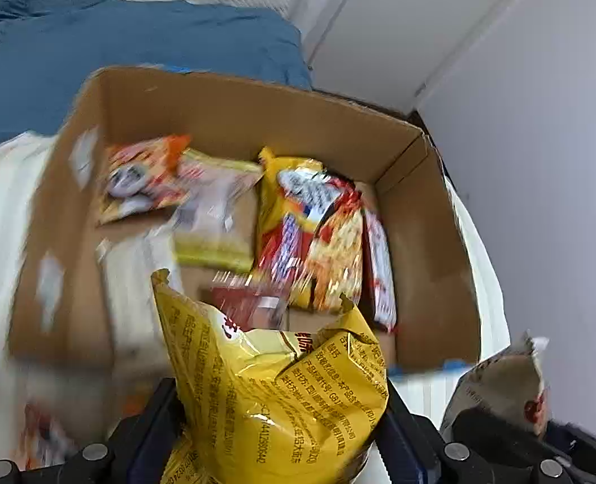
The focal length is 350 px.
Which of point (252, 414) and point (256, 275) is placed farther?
point (256, 275)

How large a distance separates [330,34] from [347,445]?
187.5 cm

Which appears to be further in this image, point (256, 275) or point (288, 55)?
point (288, 55)

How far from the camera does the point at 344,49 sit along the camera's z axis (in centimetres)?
166.5

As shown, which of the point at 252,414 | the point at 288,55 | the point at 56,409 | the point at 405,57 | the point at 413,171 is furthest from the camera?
the point at 405,57

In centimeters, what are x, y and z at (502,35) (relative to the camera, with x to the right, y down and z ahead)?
(114.6, -119.4, 143.5)

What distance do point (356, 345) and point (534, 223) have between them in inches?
68.67

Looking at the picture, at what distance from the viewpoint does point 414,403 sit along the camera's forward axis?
318mm

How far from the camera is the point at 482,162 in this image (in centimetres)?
170.5

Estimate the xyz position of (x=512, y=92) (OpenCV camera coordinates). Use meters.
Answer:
(1.134, -0.826, 1.465)

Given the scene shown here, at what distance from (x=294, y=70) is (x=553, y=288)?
56.68 inches

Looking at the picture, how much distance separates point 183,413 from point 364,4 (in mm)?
1845

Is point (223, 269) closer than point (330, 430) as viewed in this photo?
No

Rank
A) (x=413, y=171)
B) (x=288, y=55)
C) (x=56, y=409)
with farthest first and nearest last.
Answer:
(x=288, y=55), (x=413, y=171), (x=56, y=409)

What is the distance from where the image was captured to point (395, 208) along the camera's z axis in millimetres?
387

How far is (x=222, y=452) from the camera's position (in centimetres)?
7.9

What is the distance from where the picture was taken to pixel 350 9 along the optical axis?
142.8 centimetres

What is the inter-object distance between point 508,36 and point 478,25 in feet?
0.610

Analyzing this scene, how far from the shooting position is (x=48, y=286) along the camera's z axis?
19.6 cm

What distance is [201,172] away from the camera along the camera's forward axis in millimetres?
307

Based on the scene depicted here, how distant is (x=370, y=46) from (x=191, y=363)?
6.479 ft

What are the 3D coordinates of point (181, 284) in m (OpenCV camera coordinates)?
(-0.096, 0.034, 0.275)

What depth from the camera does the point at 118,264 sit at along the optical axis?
0.777ft
